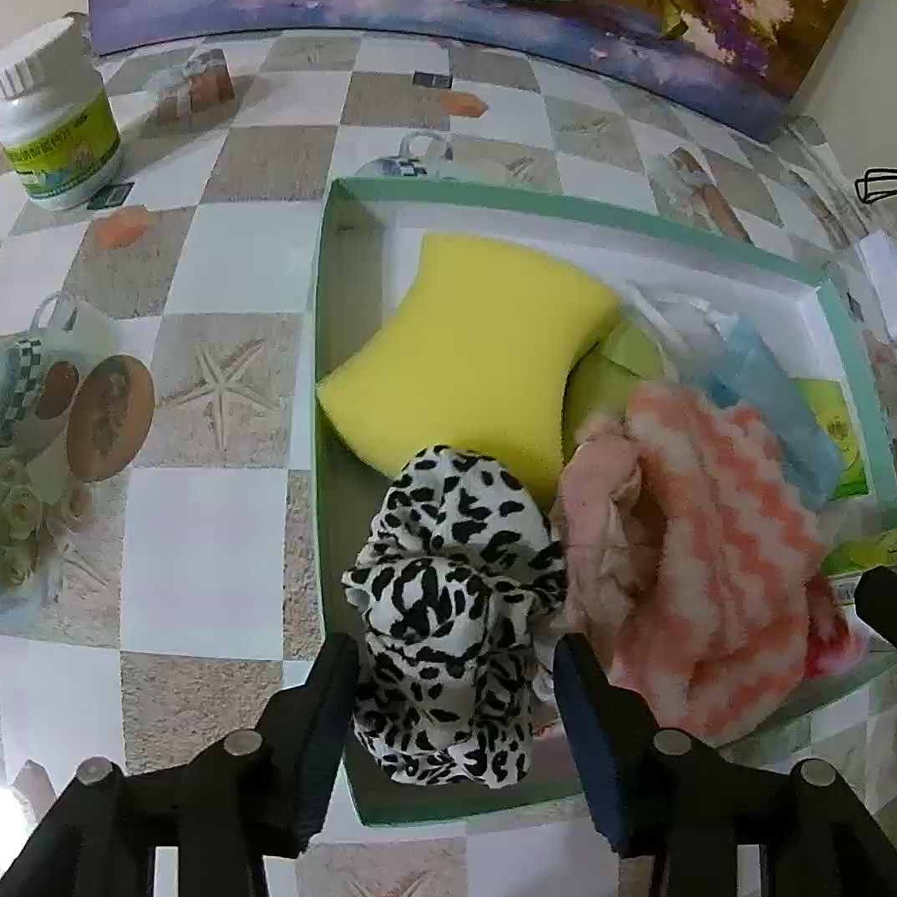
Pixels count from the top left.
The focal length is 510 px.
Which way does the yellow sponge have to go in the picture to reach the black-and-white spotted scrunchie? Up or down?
down

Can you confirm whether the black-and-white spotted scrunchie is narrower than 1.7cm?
no

